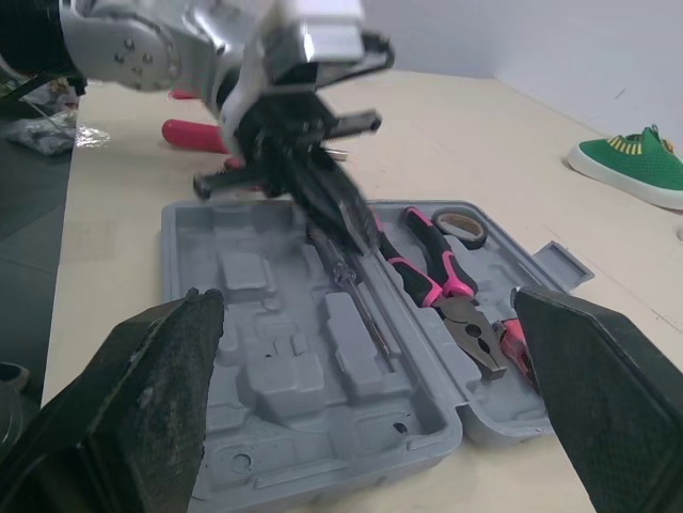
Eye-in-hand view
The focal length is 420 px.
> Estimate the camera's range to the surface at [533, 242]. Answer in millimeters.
It's about 359 millimeters away.
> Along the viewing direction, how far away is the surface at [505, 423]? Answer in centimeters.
The depth is 19.4 centimeters.
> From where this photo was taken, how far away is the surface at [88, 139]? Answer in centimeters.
Roughly 36.4 centimeters.
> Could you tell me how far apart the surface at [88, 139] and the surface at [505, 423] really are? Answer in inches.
It's about 15.3 inches.
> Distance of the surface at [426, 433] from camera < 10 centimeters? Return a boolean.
false
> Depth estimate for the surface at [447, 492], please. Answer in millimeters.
About 170 millimeters.
